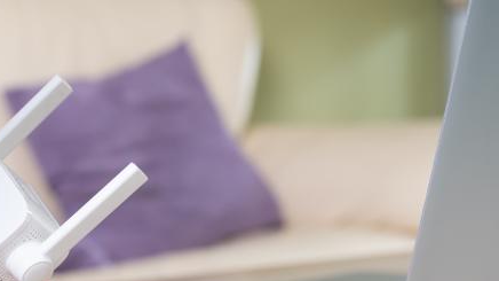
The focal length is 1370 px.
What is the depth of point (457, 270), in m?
0.805
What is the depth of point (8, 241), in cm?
75.3
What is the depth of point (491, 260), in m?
0.829
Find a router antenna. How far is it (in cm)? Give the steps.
Location: (72, 231)
Endpoints: (16, 279), (142, 171)
Span in pixels = sqrt((142 - 16)**2 + (279 - 171)**2) = 166 px
Physical span ~ 9.2 cm
Distance = focal length * physical span / span in pixels = 1370 * 9.2 / 166 = 75.9 cm
